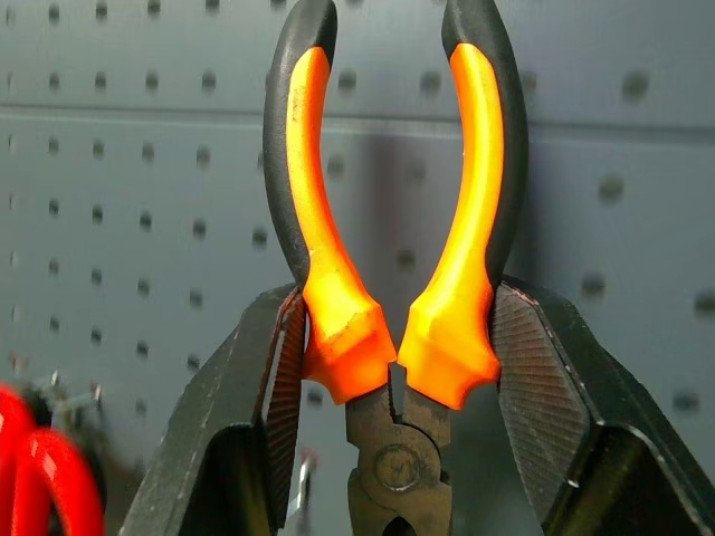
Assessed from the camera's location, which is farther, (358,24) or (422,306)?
(358,24)

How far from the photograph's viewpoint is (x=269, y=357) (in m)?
0.070

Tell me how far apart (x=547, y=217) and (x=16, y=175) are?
20.8 cm

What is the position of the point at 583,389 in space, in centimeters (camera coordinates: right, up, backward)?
(3.3, -1.8, -6.2)

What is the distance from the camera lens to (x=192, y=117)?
0.496ft

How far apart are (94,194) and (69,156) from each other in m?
0.020

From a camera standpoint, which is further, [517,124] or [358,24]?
[358,24]

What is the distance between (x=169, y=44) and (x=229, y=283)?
0.283 ft

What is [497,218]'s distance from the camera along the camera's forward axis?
84 mm

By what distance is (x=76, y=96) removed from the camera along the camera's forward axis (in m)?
0.169

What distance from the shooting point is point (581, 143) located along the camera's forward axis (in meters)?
0.113

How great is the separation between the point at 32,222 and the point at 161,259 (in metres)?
0.071

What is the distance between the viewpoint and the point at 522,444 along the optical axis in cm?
7.8

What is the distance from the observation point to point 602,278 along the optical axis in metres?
0.116

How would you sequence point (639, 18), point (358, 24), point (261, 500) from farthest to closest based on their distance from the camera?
point (358, 24), point (639, 18), point (261, 500)

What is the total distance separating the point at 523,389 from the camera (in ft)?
0.254

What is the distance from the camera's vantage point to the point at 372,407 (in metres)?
0.085

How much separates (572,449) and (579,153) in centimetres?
8.1

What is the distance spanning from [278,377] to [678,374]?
0.352 feet

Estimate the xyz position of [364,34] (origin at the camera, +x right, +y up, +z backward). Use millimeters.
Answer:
(4, 69, -129)

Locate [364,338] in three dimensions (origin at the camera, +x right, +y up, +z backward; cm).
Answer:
(0.3, -1.4, -8.4)

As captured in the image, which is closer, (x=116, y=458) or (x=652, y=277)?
(x=652, y=277)

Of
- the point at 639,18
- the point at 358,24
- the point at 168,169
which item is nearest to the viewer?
the point at 639,18
